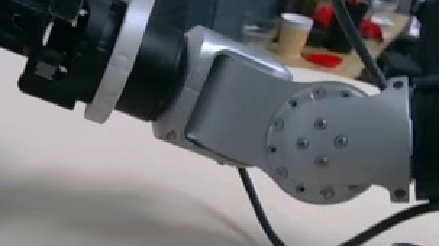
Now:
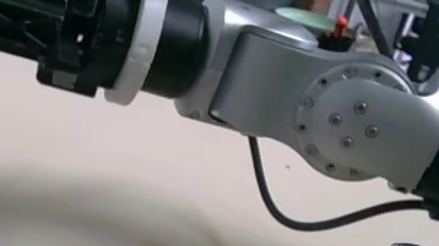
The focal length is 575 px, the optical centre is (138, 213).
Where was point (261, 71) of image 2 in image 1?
moved
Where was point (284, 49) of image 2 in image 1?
moved
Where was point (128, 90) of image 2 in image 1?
moved
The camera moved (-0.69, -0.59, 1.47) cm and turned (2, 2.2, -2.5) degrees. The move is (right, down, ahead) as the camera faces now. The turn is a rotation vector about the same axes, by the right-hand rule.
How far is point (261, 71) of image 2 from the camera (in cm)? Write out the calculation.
Match in image 1: it moved, so can't triangulate
Estimated depth ≈ 25.8 cm
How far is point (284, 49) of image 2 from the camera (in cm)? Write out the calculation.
Match in image 1: it moved, so can't triangulate
Estimated depth ≈ 25.2 cm
